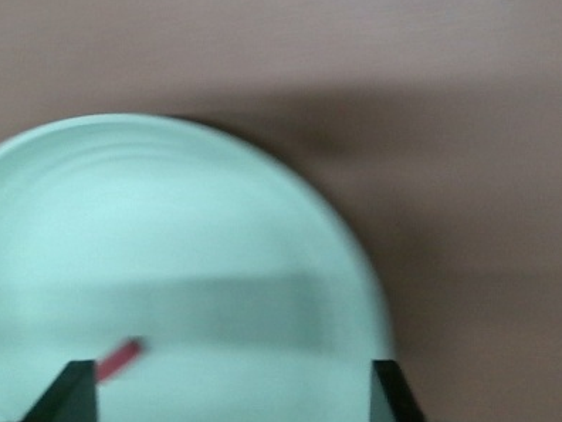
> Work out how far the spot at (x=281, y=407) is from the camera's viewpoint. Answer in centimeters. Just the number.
24.8
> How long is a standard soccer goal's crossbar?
A standard soccer goal is 7.32 metres wide between the posts.
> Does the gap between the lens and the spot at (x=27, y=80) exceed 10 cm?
yes
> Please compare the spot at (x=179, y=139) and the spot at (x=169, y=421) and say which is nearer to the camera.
spot at (x=179, y=139)
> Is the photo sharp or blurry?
Blurry
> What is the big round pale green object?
A plate
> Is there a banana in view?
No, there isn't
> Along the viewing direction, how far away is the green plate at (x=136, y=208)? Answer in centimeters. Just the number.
22.9
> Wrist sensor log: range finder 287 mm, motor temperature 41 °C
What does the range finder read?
The range finder reads 287 mm.
